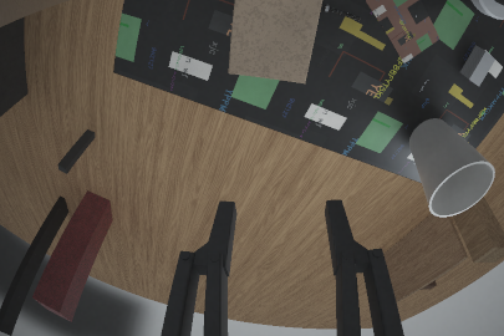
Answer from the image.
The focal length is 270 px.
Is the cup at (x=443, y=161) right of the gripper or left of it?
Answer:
Pretty sure it's right.
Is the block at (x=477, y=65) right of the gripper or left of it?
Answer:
Pretty sure it's right.
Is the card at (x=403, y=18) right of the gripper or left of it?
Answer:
Pretty sure it's right.
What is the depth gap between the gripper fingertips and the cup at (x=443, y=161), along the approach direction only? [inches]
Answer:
Roughly 3.4 in ahead of the tips.
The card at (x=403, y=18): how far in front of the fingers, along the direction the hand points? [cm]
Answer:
Around 16.6 cm forward.
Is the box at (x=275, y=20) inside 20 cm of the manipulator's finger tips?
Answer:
yes
